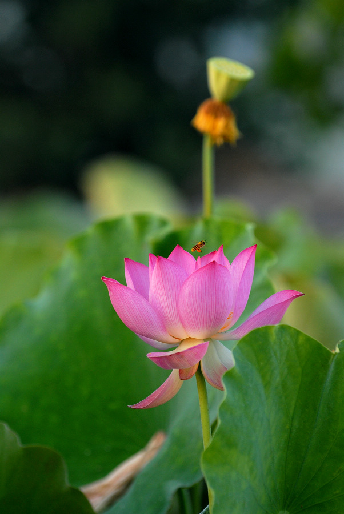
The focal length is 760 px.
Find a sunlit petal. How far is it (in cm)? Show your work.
Pixel: (263, 314)
Opposite edges: (220, 340), (302, 293)
Apparent size = √((302 − 220)² + (340 − 293)²) = 95 px
Physical size ≈ 8.5 cm
Depth = focal length × physical size ÷ apparent size = 760 × 8.5 ÷ 95 = 68.0 cm
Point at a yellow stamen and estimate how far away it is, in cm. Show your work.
Pixel: (216, 121)
Opposite edges: (200, 105), (236, 141)
Apparent size = √((236 − 200)² + (141 − 105)²) = 51 px
Physical size ≈ 7.0 cm
Depth = focal length × physical size ÷ apparent size = 760 × 7.0 ÷ 51 = 104.3 cm
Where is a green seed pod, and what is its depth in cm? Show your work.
Pixel: (227, 77)
Opposite edges: (208, 80), (254, 73)
Apparent size = √((254 − 208)² + (80 − 73)²) = 47 px
Physical size ≈ 6.0 cm
Depth = focal length × physical size ÷ apparent size = 760 × 6.0 ÷ 47 = 97.0 cm
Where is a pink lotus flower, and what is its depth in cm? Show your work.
Pixel: (191, 312)
Opposite edges: (129, 327), (300, 293)
Apparent size = √((300 − 129)² + (327 − 293)²) = 174 px
Physical size ≈ 15.6 cm
Depth = focal length × physical size ÷ apparent size = 760 × 15.6 ÷ 174 = 68.1 cm
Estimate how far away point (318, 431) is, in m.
0.732
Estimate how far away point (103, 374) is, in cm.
96.8
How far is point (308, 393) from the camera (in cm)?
73.0
